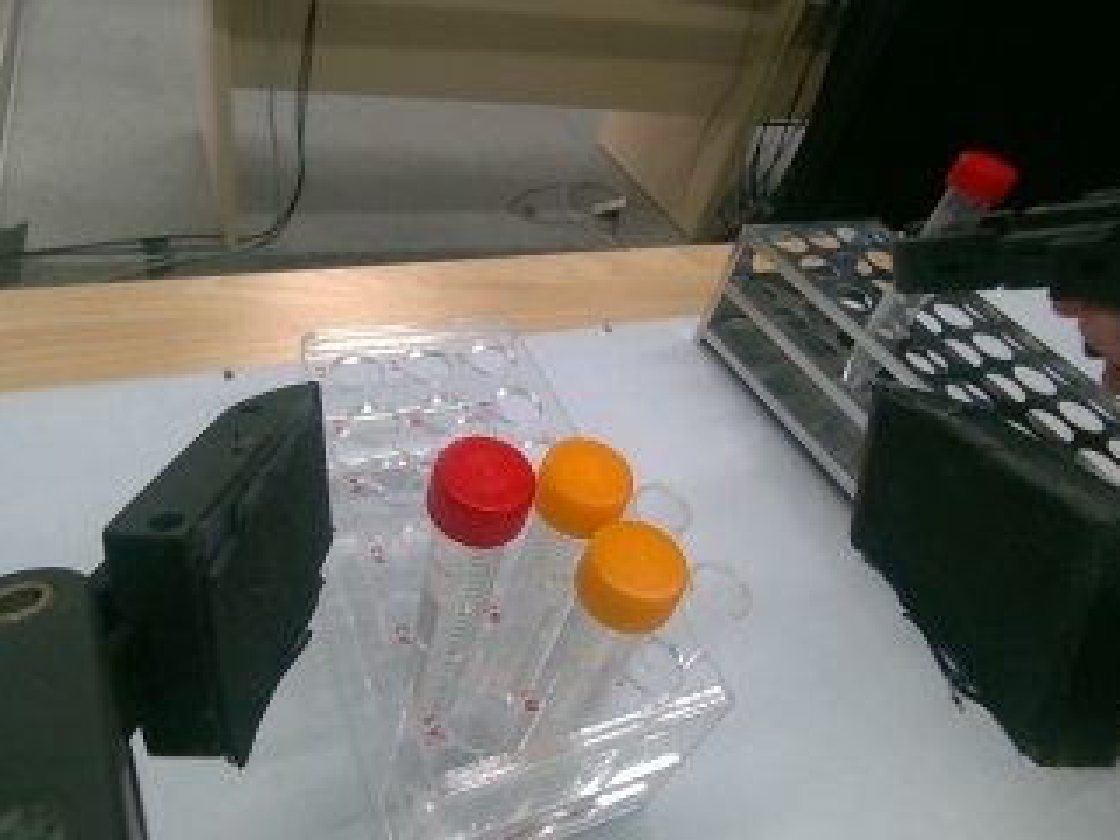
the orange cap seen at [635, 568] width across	1.9 cm
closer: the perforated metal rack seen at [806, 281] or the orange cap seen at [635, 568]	the orange cap
